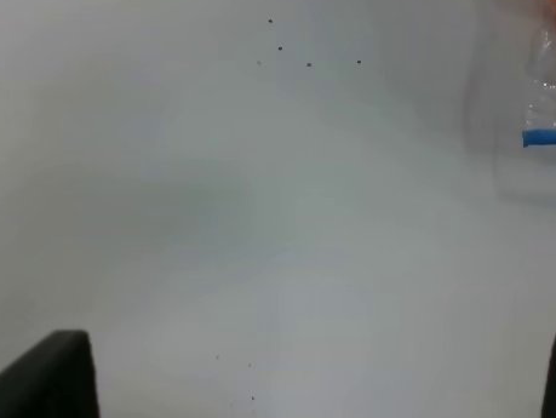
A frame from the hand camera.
1. Give the depth of the point at (x=101, y=313) relative to the camera.
1) 406 millimetres 2) 202 millimetres
1)
2. From this vantage point, how far off is the point at (x=18, y=173)?
1) 461 millimetres 2) 242 millimetres
1)
3. Which is nearest the camera out of the point at (x=254, y=412) and the point at (x=480, y=207)?
1) the point at (x=480, y=207) 2) the point at (x=254, y=412)
2)
4. Check: the point at (x=5, y=90) nearer than 400 millimetres to camera?
1) Yes 2) No
2)
5. Give me the depth of the point at (x=314, y=354).
1) 386 millimetres 2) 647 millimetres
1)
6. Give the depth of the point at (x=515, y=7) relative to the camera.
1) 1728 millimetres 2) 534 millimetres 3) 790 millimetres 4) 1168 millimetres
2)
7. Report the point-to-point distance between the point at (x=515, y=7) and the point at (x=5, y=90).
1) 128 millimetres 2) 361 millimetres 3) 76 millimetres 4) 215 millimetres
2)
